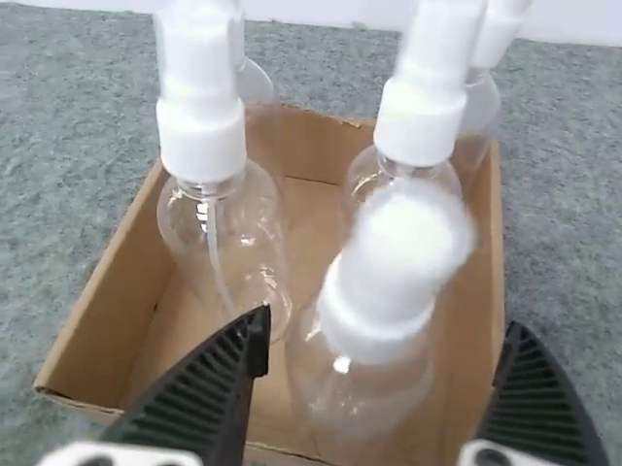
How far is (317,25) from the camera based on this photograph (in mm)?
357

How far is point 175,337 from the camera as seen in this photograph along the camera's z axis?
21.0 cm

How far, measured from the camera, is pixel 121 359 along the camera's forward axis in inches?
7.76

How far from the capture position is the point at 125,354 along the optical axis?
0.199 meters

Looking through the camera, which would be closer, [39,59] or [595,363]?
[595,363]

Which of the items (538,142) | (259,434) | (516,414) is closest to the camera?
(516,414)

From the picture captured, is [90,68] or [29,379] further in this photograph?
[90,68]

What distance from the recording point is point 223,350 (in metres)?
0.108

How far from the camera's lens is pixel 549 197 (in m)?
0.266

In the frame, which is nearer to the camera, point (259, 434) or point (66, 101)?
point (259, 434)

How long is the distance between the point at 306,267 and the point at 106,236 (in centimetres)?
11.4

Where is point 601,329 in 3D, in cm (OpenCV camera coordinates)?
(13.6, 4.6, 21.3)

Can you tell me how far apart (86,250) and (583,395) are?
257 millimetres

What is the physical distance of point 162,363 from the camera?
20.5cm

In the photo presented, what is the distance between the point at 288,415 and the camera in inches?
7.74

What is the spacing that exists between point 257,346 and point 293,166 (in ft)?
0.546

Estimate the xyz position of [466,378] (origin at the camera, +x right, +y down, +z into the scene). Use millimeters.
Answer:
(60, 59, 179)

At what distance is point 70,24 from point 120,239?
269mm

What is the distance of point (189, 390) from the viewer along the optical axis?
97 mm

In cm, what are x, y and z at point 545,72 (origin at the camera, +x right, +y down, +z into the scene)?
(16.9, -12.1, 32.9)

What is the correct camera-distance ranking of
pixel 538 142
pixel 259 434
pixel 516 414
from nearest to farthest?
pixel 516 414, pixel 259 434, pixel 538 142

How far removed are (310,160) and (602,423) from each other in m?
0.193

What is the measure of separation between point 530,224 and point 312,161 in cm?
13.2
